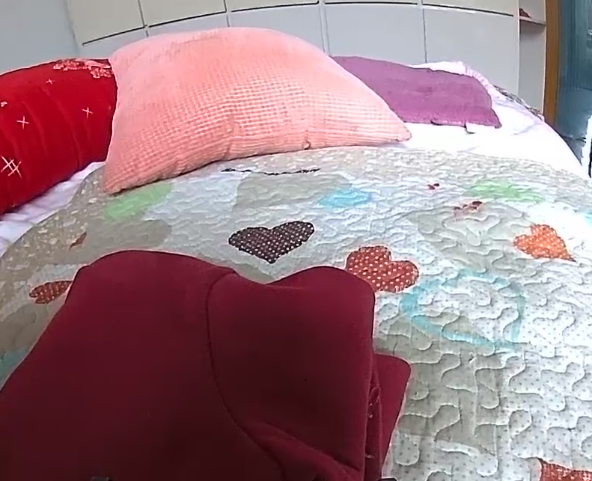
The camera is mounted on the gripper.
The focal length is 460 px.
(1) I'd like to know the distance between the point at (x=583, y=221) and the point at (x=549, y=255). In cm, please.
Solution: About 9.1 cm.
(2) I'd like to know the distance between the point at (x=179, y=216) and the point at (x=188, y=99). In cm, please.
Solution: About 18.4 cm.
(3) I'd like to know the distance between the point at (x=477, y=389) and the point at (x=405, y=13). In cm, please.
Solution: About 197.7 cm.
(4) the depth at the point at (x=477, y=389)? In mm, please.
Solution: About 256 mm.
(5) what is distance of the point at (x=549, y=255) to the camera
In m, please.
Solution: About 0.383 m.
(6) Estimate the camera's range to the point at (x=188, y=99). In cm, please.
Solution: About 58.0 cm.
